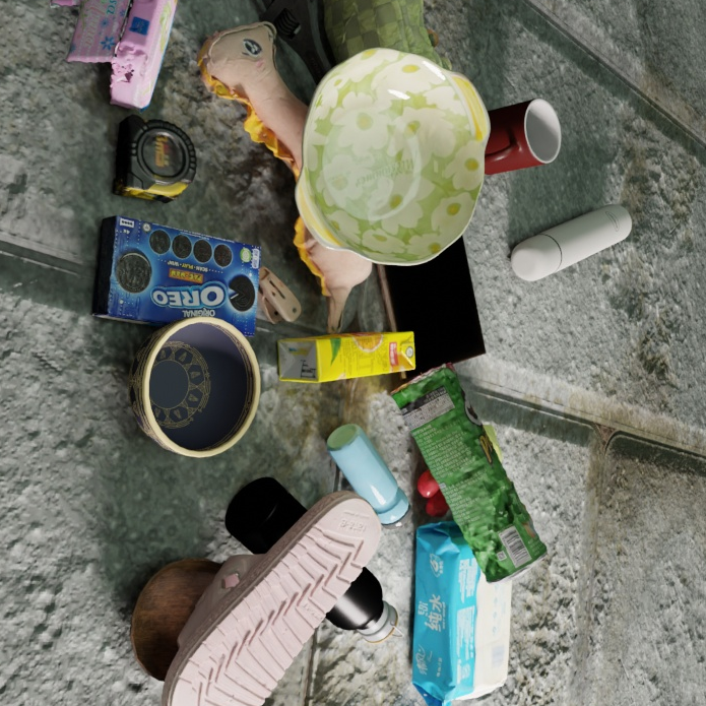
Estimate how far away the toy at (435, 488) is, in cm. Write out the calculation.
Opposite edges: (422, 496), (494, 425)
Physical span across the line of sight ~ 11.2 cm
Apparent span = sqrt((494 - 422)**2 + (496 - 425)**2) = 101 px
Focal length ~ 930 px
Distance = focal length * physical span / apparent span = 930 * 11.2 / 101 = 103.1 cm
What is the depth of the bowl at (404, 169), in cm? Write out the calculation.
Opposite edges: (394, 49), (394, 266)
Physical span across the line of sight ~ 19.5 cm
Apparent span = 266 - 49 = 217 px
Distance = focal length * physical span / apparent span = 930 * 19.5 / 217 = 83.6 cm
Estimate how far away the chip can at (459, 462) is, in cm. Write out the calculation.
Opposite edges: (420, 375), (520, 572)
Physical span across the line of sight ~ 22.6 cm
Apparent span = sqrt((520 - 420)**2 + (572 - 375)**2) = 221 px
Distance = focal length * physical span / apparent span = 930 * 22.6 / 221 = 95.1 cm
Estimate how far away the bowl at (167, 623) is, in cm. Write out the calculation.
Opposite edges: (204, 558), (147, 673)
Physical span across the line of sight ~ 10.8 cm
Apparent span = sqrt((204 - 147)**2 + (673 - 558)**2) = 128 px
Distance = focal length * physical span / apparent span = 930 * 10.8 / 128 = 78.5 cm
